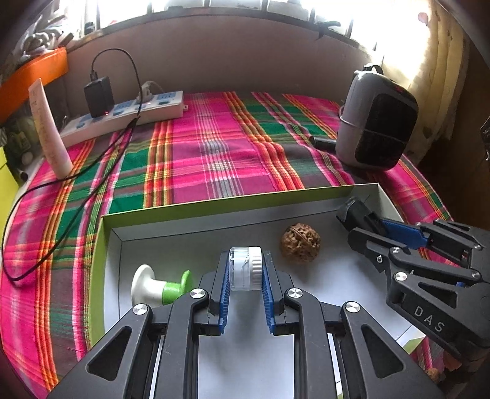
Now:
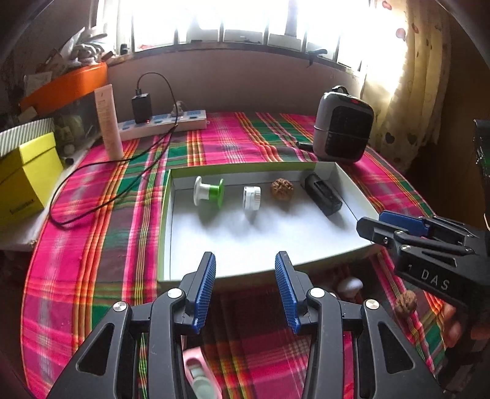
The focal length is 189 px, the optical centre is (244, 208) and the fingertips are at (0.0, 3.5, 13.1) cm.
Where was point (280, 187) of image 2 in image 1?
[298, 244]
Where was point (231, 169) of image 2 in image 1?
[213, 208]
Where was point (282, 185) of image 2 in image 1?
[303, 241]
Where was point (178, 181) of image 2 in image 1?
[122, 230]
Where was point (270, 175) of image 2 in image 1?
[279, 211]
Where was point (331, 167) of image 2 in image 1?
[371, 190]
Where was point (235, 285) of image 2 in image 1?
out of view
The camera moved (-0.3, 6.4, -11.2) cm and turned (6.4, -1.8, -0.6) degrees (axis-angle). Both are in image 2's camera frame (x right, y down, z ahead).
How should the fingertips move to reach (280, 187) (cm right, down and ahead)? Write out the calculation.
Match in image 1: (298, 244)
Lens distortion: small
Without the rotation = (298, 244) rotated by (-6.4, 1.8, 0.6) degrees = (306, 268)
Disparity in y = 268 - 187 = 81 px
Pixels from centre = 268 - 208 = 60 px
Depth = (focal length * move down - pixels from centre * move ahead) / disparity = (189 * 6.4 - 60 * (-11.2)) / 81 = (1209.6 - (-672)) / 81 = 1881.6 / 81 = 23.2 cm
Right of the camera = (x - centre x) * depth / focal length = (280 - 244) * 23.2 / 189 = 4.4 cm
Down from the camera = (y - centre y) * depth / focal length = (187 - 208) * 23.2 / 189 = -2.6 cm
Offset = (right, down, depth) - fingertips = (4.4, -2.6, 23.2) - (0.0, 3.5, 13.1) = (4.4, -6.1, 10.1) cm
Is that point where the fingertips would close? no
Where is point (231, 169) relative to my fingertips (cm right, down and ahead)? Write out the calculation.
Match in image 1: (213, 208)
Lens distortion: small
Without the rotation = (213, 208) rotated by (-6.4, 1.8, 0.6) degrees = (219, 229)
Disparity in y = 229 - 169 = 60 px
Pixels from centre = 229 - 208 = 21 px
Depth = (focal length * move down - pixels from centre * move ahead) / disparity = (189 * 6.4 - 21 * (-11.2)) / 60 = (1209.6 - (-235.2)) / 60 = 1444.8 / 60 = 24.1 cm
Right of the camera = (x - centre x) * depth / focal length = (231 - 244) * 24.1 / 189 = -1.7 cm
Down from the camera = (y - centre y) * depth / focal length = (169 - 208) * 24.1 / 189 = -5.0 cm
Offset = (right, down, depth) - fingertips = (-1.7, -5.0, 24.1) - (0.0, 3.5, 13.1) = (-1.7, -8.5, 11.0) cm
Is that point where the fingertips would close? no
